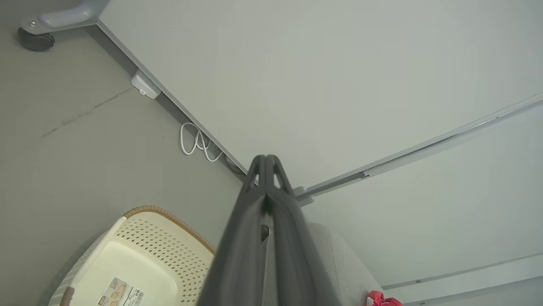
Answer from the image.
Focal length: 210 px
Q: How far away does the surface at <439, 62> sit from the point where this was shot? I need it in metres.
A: Approximately 0.59 m.
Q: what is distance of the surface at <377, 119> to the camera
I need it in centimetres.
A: The surface at <377, 119> sits about 72 cm away.
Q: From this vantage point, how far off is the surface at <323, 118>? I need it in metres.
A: Its depth is about 0.73 m.
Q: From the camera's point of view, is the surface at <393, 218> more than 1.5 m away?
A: No
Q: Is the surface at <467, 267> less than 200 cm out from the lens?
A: Yes
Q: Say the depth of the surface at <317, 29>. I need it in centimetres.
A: Somewhere near 57 cm.
